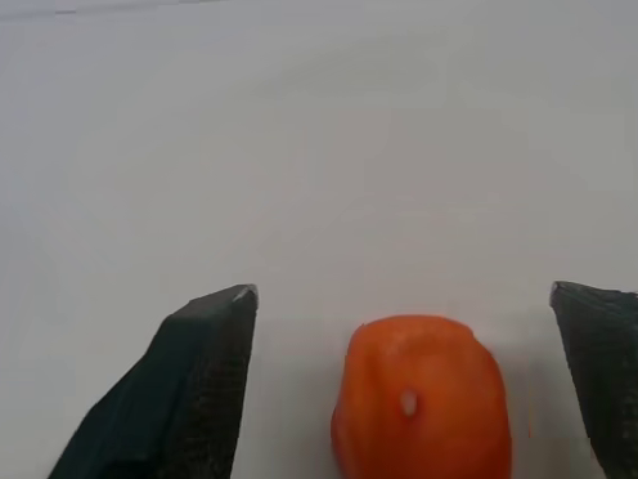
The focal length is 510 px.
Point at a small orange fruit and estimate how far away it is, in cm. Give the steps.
Pixel: (422, 444)
Edges: (332, 423), (507, 423)
Apparent span = 507 − 332 = 175 px
Physical span ≈ 3.1 cm
Distance = focal length × physical span / apparent span = 510 × 3.1 / 175 = 9.0 cm
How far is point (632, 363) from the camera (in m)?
0.072
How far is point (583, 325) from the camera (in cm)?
8.9
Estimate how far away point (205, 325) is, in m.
0.076
